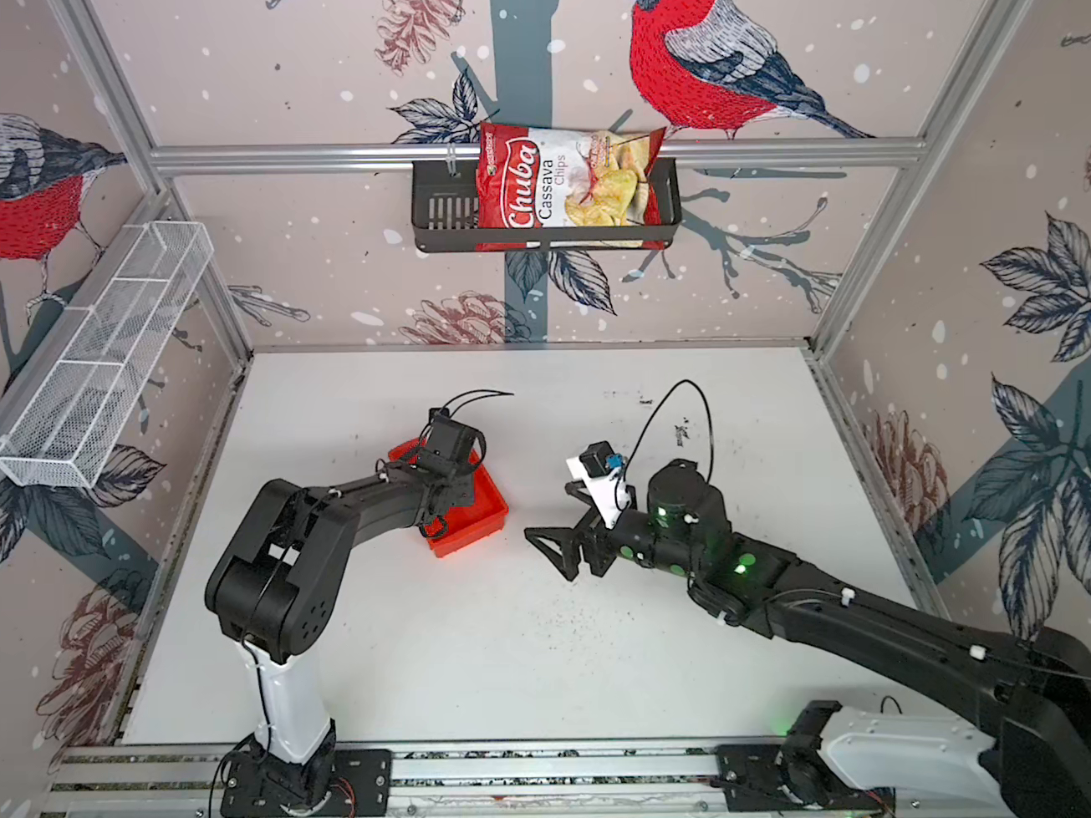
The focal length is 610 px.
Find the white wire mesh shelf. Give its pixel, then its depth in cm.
(118, 331), 82.6 cm
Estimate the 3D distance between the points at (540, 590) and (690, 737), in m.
0.274
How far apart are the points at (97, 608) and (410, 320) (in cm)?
70.6
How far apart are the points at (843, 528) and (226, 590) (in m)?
0.910
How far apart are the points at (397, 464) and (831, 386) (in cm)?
93.4
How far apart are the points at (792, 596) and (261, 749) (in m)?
0.556
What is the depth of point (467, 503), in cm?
90.8
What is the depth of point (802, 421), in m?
1.119
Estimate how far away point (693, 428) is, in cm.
110.3
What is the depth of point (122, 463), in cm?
90.6
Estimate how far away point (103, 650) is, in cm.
85.2
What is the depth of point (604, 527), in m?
0.681
